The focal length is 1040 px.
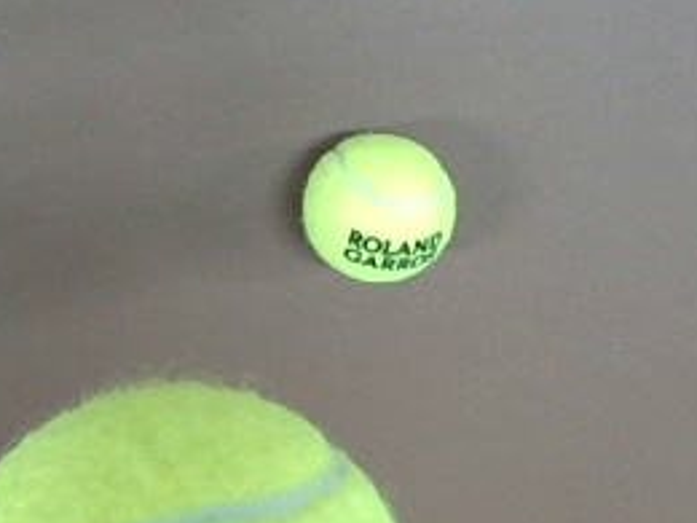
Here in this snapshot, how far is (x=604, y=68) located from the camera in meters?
0.490

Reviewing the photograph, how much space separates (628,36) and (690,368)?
0.574 feet

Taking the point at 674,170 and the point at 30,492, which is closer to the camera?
the point at 30,492

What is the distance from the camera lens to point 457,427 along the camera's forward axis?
21.63 inches

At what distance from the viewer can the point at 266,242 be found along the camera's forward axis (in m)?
0.506

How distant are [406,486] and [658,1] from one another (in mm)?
273

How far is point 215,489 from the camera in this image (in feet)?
0.425

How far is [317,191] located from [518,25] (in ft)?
0.400

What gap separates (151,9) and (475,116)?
0.521ft

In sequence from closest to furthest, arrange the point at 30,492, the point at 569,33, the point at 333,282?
the point at 30,492, the point at 569,33, the point at 333,282

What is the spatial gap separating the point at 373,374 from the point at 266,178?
117 mm

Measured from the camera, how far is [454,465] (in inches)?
21.93

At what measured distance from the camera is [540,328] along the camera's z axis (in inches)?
20.99

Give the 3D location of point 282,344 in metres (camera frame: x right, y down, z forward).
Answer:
(-0.034, 0.041, 0.525)

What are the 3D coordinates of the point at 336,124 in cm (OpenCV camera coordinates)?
(-0.6, -6.5, 48.9)

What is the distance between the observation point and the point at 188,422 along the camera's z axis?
5.49 inches

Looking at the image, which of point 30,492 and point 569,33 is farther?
point 569,33

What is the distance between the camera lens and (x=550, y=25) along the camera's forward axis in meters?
0.481

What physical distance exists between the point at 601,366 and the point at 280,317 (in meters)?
0.165

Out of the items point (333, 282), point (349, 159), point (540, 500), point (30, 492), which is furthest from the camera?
point (540, 500)

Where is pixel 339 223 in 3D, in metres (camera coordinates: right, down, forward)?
(-0.005, -0.016, 0.447)

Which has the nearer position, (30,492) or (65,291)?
(30,492)

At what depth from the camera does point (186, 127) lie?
19.03 inches
